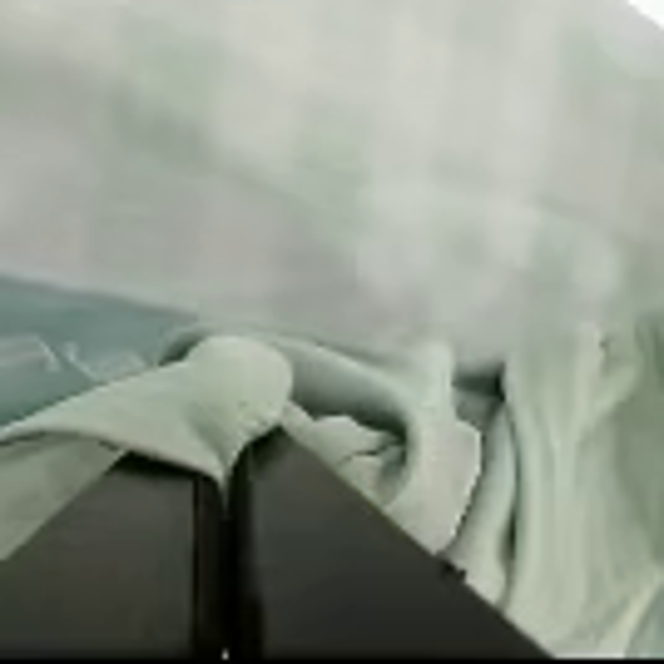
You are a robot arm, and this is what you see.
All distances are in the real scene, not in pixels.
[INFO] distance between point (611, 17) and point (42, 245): 323 mm
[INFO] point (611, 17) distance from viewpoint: 529 mm
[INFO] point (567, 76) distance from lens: 504 mm
